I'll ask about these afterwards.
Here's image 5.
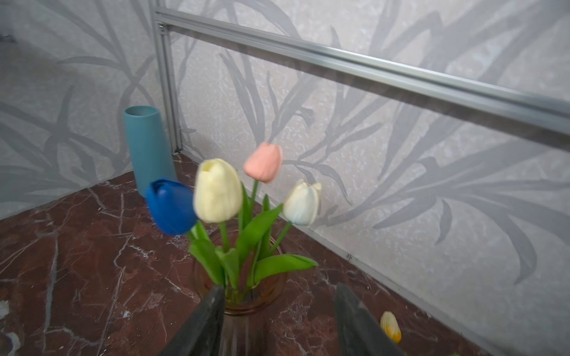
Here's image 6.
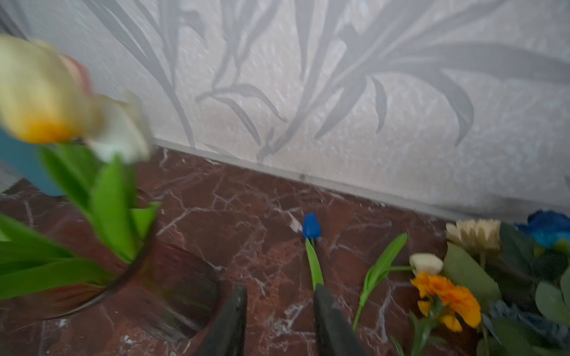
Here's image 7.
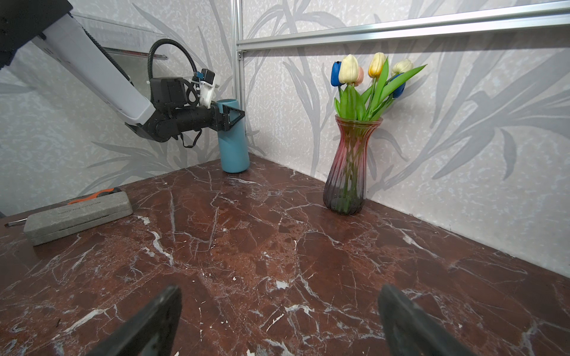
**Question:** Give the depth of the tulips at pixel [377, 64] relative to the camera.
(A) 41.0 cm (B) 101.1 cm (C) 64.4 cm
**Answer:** A

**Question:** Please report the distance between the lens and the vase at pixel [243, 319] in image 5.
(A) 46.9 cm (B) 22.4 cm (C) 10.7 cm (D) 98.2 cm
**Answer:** B

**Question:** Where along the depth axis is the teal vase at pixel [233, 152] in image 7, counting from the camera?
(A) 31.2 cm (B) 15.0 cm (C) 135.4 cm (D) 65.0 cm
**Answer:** D

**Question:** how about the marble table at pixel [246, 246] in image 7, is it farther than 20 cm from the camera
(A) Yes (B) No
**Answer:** A

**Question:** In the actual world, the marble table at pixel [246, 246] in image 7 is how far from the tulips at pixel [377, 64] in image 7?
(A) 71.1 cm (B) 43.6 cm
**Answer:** B

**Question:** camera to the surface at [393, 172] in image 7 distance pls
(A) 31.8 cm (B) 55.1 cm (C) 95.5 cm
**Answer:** B

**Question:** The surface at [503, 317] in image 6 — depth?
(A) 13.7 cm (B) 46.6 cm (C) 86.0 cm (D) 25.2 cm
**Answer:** D

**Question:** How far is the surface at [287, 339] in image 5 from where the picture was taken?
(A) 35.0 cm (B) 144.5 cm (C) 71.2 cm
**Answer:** A

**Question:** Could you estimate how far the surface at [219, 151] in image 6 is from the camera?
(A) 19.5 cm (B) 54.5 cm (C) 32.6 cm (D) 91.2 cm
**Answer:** B

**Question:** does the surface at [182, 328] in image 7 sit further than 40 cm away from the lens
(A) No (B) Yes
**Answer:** A

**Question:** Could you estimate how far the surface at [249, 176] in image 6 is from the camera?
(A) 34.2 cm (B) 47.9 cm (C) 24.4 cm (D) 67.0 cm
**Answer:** B

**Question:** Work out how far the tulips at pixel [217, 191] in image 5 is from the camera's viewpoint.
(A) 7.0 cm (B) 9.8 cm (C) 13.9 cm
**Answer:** C

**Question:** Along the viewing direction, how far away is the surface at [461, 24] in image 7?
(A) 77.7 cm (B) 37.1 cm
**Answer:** B

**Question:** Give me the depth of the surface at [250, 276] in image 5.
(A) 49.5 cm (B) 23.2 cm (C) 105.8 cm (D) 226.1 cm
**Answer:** B

